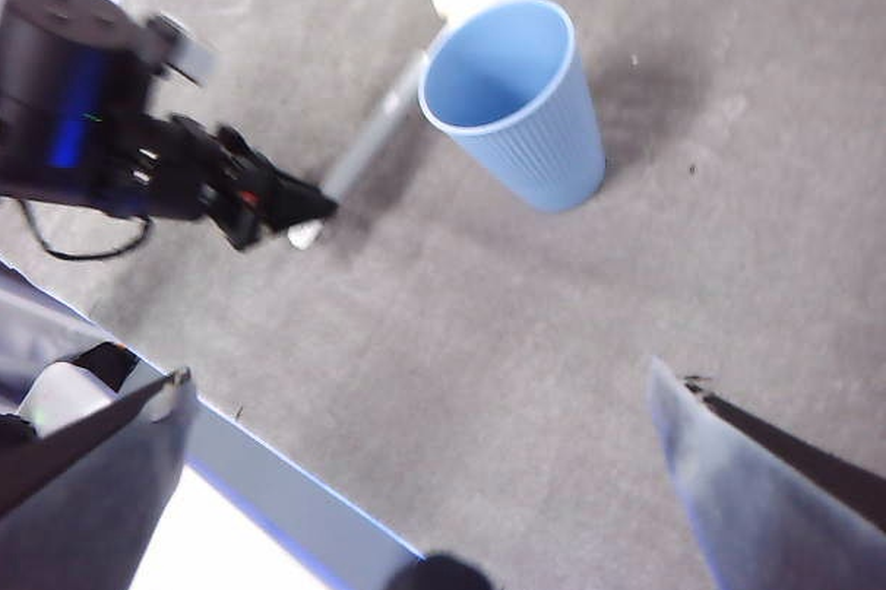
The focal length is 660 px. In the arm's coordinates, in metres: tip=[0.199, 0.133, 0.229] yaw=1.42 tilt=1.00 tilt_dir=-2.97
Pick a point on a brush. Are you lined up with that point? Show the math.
Brush: at (377, 136)
Going straight down, the gripper lands at: (639, 547)
Offset right in the image ~ -0.140 m
Offset up in the image ~ 0.288 m
Image right, in the arm's axes = (cos(yaw), sin(yaw)) = (cos(1.42), sin(1.42)) = (0.150, 0.989)
Image up, in the arm's axes = (-sin(yaw), cos(yaw)) = (-0.989, 0.150)
Move = offset right * image right + offset up * image up = -0.140 * (0.150, 0.989) + 0.288 * (-0.989, 0.150) = (-0.306, -0.095) m
Goal = tip + move = (0.199, 0.133) + (-0.306, -0.095) = (-0.107, 0.038) m
Length of the move = sqrt((-0.306)**2 + (-0.095)**2) = 0.320 m
Lined up (within 0.02 m)? 0.320 >= 0.02, so no
